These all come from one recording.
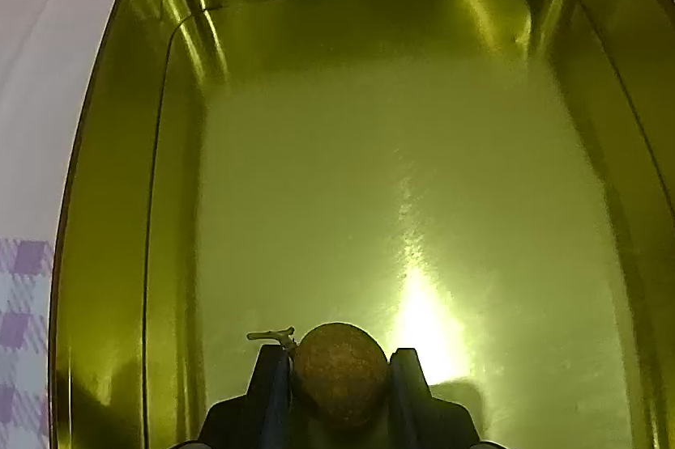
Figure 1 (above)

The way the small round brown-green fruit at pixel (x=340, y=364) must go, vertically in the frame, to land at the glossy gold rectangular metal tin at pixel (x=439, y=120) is up.
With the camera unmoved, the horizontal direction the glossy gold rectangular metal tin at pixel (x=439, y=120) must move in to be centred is left.
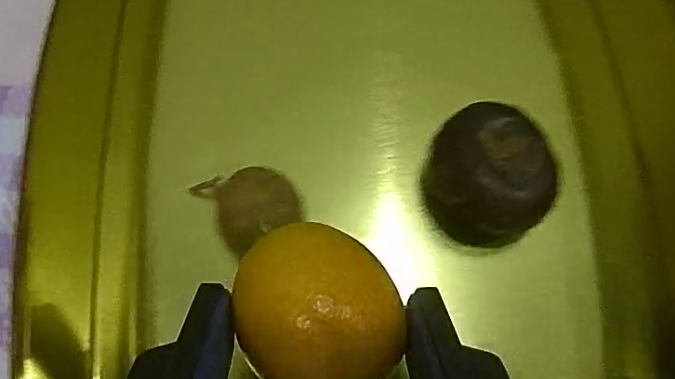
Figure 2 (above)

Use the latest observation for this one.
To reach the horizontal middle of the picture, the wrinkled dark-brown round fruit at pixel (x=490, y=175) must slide left.
